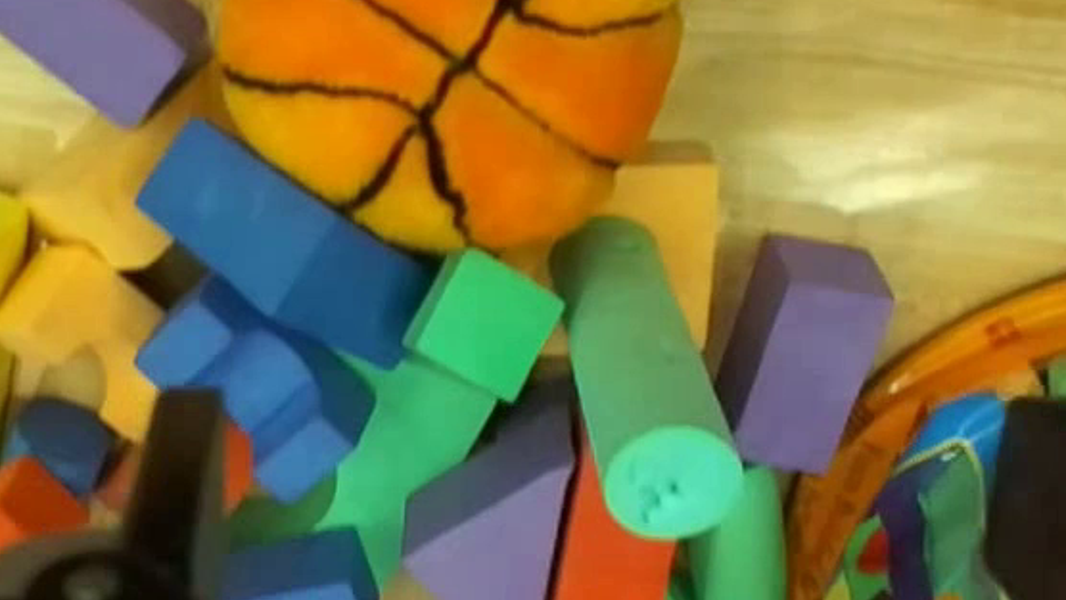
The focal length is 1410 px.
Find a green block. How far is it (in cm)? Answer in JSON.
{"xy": [484, 319], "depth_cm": 43.6}
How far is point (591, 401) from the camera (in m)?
0.409
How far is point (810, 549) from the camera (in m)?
0.541
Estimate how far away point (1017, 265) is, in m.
0.516
